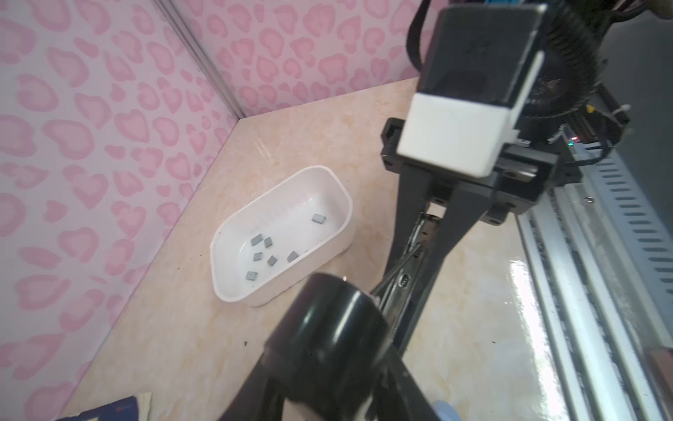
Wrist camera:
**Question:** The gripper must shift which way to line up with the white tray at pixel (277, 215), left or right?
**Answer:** Easy: left.

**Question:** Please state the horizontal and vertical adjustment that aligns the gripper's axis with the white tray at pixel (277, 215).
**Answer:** Move 9.6 centimetres left and 13.3 centimetres down.

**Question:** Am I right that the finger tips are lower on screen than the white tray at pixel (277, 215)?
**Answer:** Yes.

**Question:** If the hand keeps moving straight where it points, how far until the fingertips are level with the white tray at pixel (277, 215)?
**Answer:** 35.5 centimetres along the approach axis.

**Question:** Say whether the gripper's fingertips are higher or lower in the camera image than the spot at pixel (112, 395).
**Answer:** In the camera image, the gripper's fingertips appear higher than the spot at pixel (112, 395).

